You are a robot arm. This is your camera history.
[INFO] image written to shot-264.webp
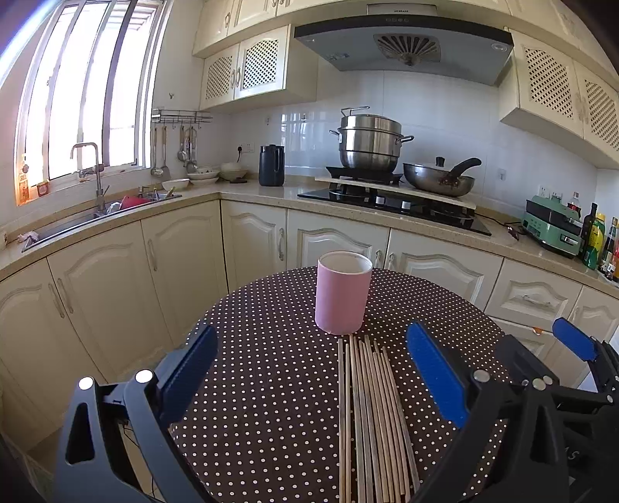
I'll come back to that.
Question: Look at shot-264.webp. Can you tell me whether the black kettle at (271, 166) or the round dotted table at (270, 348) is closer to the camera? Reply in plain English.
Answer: Going with the round dotted table.

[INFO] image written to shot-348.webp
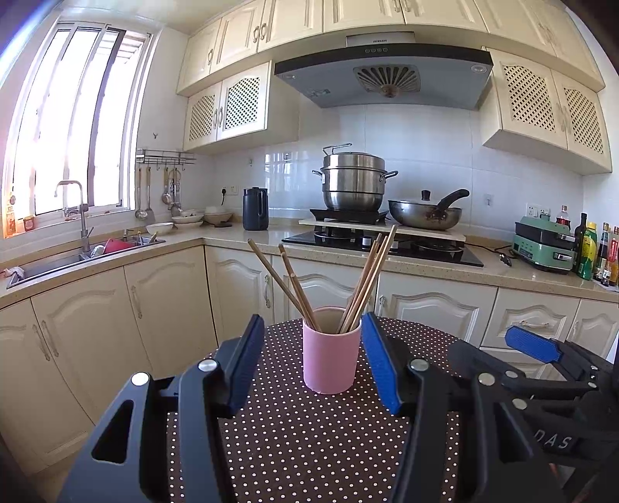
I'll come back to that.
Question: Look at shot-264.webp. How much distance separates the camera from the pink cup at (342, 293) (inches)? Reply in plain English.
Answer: Approximately 13.0 inches.

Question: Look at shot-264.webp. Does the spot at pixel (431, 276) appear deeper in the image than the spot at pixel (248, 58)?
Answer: no

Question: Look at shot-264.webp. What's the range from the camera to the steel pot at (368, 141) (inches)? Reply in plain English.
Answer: Maybe 33.8 inches.

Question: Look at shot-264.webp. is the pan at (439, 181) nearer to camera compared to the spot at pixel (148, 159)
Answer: yes

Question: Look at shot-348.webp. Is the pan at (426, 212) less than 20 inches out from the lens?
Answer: no

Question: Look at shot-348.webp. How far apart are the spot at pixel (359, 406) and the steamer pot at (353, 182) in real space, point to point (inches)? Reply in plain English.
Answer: Straight line: 31.9 inches.

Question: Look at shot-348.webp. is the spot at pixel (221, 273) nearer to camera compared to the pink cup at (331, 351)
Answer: no

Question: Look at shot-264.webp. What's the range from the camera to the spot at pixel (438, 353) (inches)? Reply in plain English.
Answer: 3.2 inches, roughly.

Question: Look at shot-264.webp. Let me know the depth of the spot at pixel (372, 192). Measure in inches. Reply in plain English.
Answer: Approximately 36.1 inches.

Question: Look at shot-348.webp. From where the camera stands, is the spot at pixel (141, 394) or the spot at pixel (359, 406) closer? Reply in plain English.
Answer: I'd say the spot at pixel (141, 394).

